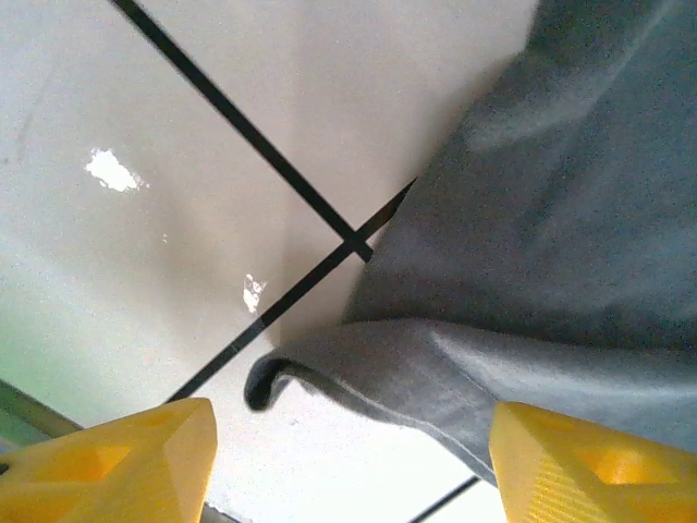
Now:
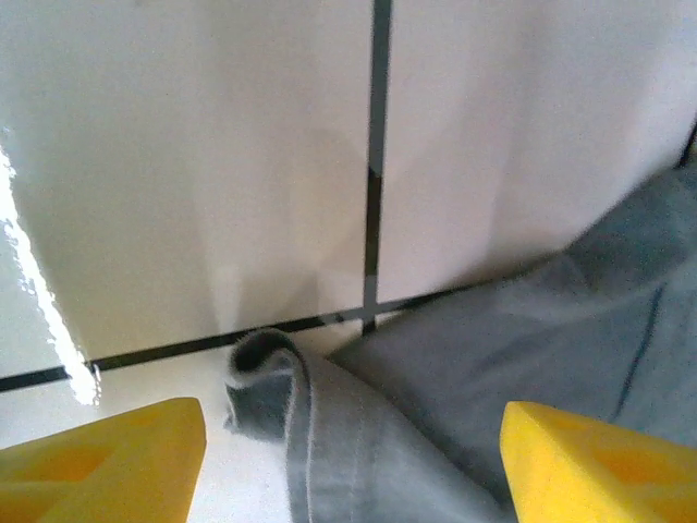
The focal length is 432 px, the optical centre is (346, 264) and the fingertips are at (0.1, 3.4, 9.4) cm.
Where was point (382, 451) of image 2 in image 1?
[460, 367]
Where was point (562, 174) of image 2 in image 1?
out of view
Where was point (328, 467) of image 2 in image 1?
[419, 404]
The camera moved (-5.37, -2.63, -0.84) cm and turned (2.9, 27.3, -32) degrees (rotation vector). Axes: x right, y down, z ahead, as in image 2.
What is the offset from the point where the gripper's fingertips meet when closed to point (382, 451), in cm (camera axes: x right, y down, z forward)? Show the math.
In image 1: (460, 367)
Lens distortion: small
Without the rotation = (460, 367) rotated by (-2.9, -27.3, 32) degrees = (179, 381)
Shift in x = 179 − 382 = -203 px
Pixels from centre = 179 − 346 = -167 px
Depth = (focal length × move right − pixels from centre × move ahead) ÷ shift = (432 × (-5.37) − (-167) × (-0.84)) ÷ (-203) = (-2319.84 − 140.28) ÷ (-203) = -2460.12 ÷ (-203) = 12.1 cm
Right of the camera = (x − centre x) × depth ÷ focal length = (382 − 346) × 12.1 ÷ 432 = 1.0 cm
Down from the camera = (y − centre y) × depth ÷ focal length = (451 − 264) × 12.1 ÷ 432 = 5.2 cm
From the fingertips = (right, down, depth) − fingertips = (1.0, 5.2, 12.1) − (0.1, 3.4, 9.4) = (0.9, 1.8, 2.7) cm
Between the fingers? no
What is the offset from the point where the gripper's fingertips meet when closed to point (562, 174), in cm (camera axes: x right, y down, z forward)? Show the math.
In image 1: out of view, so can't triangulate
Depth by eye ≈ 11.4 cm
Right of the camera = (x − centre x) × depth ÷ focal length = (562 − 346) × 11.4 ÷ 432 = 5.7 cm
Down from the camera = (y − centre y) × depth ÷ focal length = (174 − 264) × 11.4 ÷ 432 = -2.4 cm
From the fingertips = (right, down, depth) − fingertips = (5.7, -2.4, 11.4) − (0.1, 3.4, 9.4) = (5.6, -5.8, 2.0) cm
Between the fingers? no
